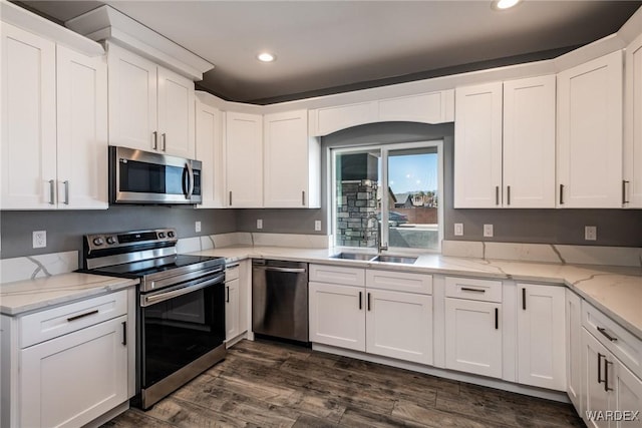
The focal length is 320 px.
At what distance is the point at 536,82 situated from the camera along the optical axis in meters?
2.40

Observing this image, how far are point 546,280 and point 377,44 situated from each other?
220 cm

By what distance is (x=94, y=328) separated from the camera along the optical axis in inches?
74.1

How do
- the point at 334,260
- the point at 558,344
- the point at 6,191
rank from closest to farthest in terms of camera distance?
1. the point at 6,191
2. the point at 558,344
3. the point at 334,260

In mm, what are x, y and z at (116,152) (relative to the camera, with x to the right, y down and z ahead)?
(-1436, -430, 2217)

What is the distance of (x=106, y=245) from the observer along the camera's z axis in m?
2.37

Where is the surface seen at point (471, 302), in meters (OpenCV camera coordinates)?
(1.13, 0.66, 2.36)

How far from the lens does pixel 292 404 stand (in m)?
2.19

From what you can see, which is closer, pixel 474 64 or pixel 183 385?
pixel 183 385

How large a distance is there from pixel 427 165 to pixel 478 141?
24.9 inches

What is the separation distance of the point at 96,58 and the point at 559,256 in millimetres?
3813

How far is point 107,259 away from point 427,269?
246 centimetres

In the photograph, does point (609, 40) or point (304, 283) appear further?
point (304, 283)

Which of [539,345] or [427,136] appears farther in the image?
[427,136]

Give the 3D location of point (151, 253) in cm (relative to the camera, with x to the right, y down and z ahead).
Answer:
(-148, 34, 276)

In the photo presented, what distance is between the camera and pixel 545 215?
2686 millimetres

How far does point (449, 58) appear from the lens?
9.46 feet

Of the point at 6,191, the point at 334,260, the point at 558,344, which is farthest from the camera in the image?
the point at 334,260

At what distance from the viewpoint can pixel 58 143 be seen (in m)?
1.96

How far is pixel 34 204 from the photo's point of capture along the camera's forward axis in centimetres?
185

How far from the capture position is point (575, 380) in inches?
77.9

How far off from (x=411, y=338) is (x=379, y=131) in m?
2.03

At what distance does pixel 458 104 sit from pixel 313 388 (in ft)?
8.46
